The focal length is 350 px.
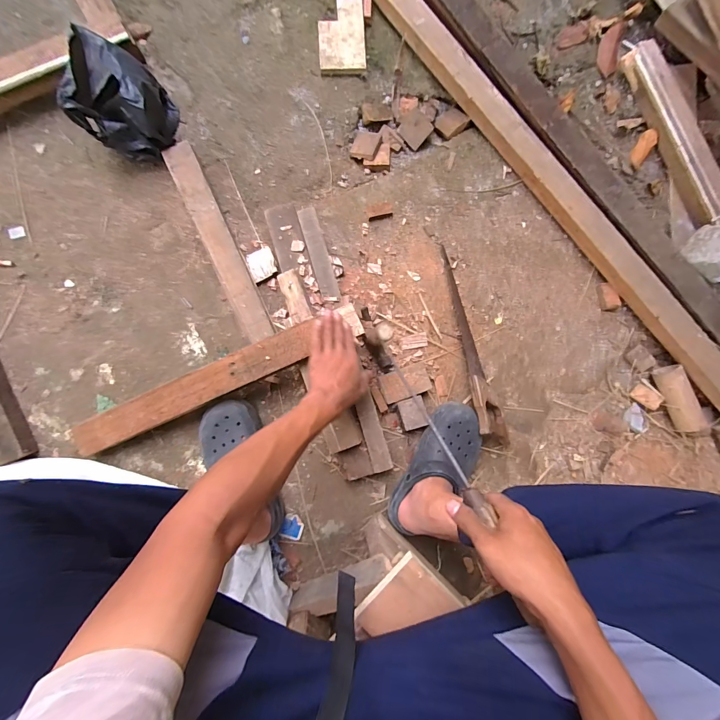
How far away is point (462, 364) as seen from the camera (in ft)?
2.41

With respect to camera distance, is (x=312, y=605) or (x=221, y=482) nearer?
(x=221, y=482)

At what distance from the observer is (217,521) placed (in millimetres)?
302

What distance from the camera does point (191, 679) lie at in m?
0.28

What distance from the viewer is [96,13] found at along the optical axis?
692 mm

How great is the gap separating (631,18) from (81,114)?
3.842 ft

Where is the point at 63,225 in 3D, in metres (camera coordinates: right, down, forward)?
(-0.612, -0.278, 0.716)

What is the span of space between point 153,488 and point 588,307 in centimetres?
86.1

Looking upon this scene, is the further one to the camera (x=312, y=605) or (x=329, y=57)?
(x=329, y=57)

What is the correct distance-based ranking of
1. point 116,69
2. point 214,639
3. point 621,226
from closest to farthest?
point 214,639
point 116,69
point 621,226

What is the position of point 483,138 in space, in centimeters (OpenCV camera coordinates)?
(27.4, -48.8, 76.6)

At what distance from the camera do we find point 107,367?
70.8 centimetres

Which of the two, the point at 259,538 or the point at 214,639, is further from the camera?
the point at 259,538

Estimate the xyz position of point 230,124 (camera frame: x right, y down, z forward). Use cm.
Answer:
(-27.4, -49.6, 73.2)

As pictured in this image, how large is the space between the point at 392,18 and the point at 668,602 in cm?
108.1

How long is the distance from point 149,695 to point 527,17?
1.25 metres

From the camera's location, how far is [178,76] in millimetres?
736

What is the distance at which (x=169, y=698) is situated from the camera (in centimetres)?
20.7

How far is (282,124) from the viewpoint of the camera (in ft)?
2.45

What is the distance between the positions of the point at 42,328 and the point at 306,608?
774mm

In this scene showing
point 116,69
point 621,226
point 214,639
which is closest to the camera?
point 214,639

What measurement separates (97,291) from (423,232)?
696mm

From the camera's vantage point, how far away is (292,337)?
2.021 ft
